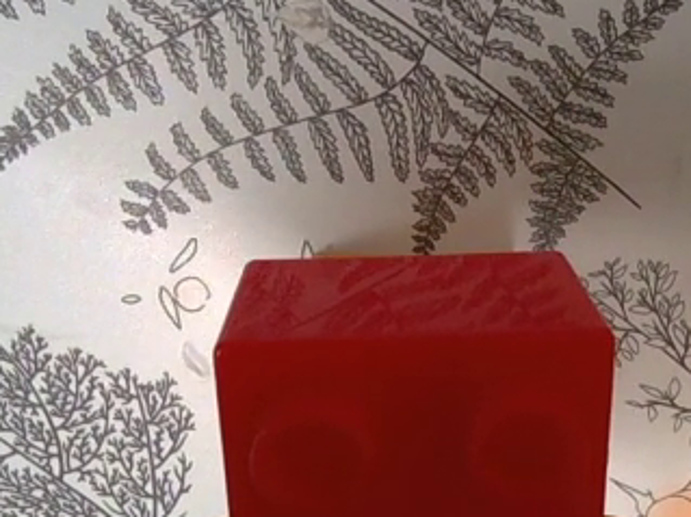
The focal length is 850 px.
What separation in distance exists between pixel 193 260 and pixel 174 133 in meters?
0.021

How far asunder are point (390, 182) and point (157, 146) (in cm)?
3.6

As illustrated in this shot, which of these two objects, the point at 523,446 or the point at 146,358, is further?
the point at 146,358

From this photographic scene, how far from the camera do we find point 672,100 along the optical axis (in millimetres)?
121

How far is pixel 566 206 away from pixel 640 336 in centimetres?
2.6

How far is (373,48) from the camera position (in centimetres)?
12.2

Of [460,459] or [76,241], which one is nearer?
[460,459]

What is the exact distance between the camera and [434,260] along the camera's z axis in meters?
0.091

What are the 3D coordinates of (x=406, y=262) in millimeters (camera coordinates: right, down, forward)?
(7, 0, 91)

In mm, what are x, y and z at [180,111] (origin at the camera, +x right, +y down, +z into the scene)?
(-24, -22, 128)

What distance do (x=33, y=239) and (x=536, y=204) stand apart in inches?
3.11

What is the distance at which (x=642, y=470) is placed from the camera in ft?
0.468

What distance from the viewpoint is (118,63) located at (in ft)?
0.414

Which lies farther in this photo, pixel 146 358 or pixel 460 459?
pixel 146 358

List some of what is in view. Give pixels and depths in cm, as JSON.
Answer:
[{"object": "red brick", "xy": [416, 476], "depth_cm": 7.7}]

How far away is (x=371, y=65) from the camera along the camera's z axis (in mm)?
123

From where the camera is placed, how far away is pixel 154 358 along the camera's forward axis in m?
0.143

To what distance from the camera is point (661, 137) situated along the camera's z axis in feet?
0.404
